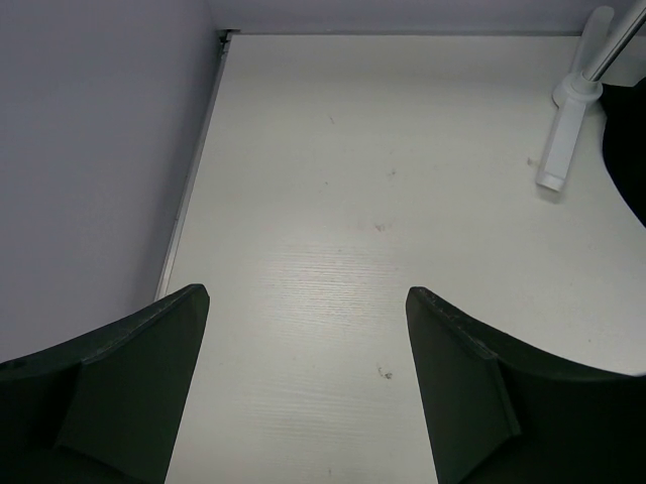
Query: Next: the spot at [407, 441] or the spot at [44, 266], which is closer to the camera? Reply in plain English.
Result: The spot at [44, 266], I think.
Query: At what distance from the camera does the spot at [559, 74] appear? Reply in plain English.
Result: It's roughly 60.5 cm from the lens.
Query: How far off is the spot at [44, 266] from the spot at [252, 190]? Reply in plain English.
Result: It comes to 28.0 cm.
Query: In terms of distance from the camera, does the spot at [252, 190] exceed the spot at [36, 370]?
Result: Yes
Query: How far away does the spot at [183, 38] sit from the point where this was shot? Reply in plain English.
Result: It's 59.5 cm away.
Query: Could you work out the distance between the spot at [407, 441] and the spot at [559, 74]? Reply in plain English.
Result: Approximately 58.3 cm.
